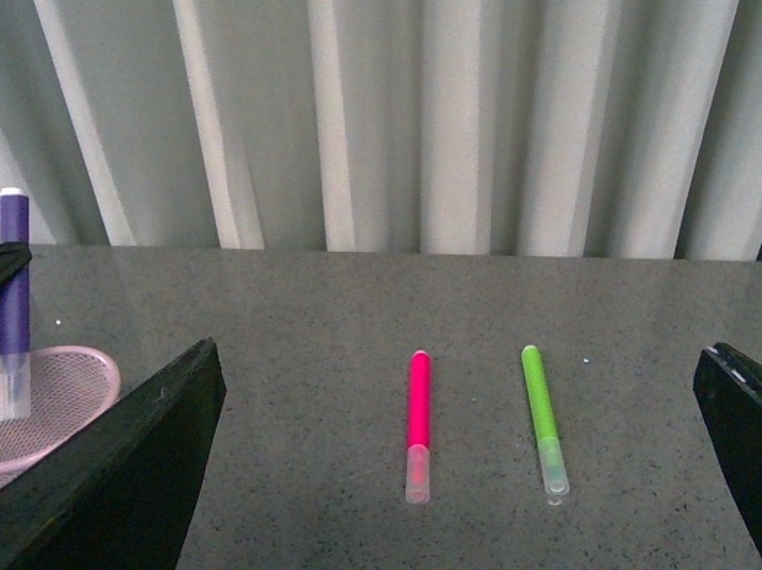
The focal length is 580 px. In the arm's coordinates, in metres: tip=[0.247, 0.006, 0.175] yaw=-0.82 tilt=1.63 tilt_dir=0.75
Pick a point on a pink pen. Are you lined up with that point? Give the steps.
Pink pen: pixel (419, 397)
Spot straight below the gripper: below the image
Offset right in the image ≈ -0.003 m
Offset up in the image ≈ 0.256 m
Image right, in the arm's axes = (cos(yaw), sin(yaw)) = (cos(-0.82), sin(-0.82)) = (0.682, -0.731)
Image up, in the arm's axes = (-sin(yaw), cos(yaw)) = (0.731, 0.682)
Move = offset right × image right + offset up × image up = -0.003 × (0.682, -0.731) + 0.256 × (0.731, 0.682) = (0.185, 0.177) m
Goal = tip + move = (0.247, 0.006) + (0.185, 0.177) = (0.432, 0.183) m
Length of the move = √(0.185² + 0.177²) = 0.256 m
Lined up (within 0.02 m)? 0.256 ≥ 0.02, so no
